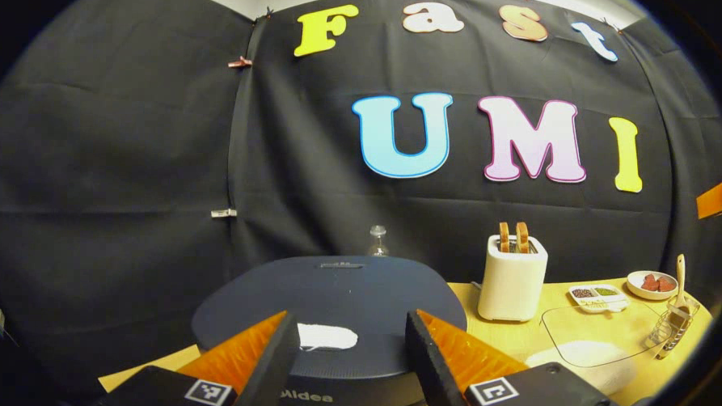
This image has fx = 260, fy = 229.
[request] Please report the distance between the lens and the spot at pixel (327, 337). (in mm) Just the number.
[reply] 142
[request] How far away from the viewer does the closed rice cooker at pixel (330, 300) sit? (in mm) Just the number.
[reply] 199
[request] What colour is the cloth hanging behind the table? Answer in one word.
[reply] Black
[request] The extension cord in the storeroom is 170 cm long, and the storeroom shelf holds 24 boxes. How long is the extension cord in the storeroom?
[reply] The extension cord in the storeroom is 170 cm long.
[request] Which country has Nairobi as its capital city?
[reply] Nairobi is the capital of Kenya.
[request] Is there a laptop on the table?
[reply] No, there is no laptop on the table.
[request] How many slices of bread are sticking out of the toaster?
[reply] Two slices
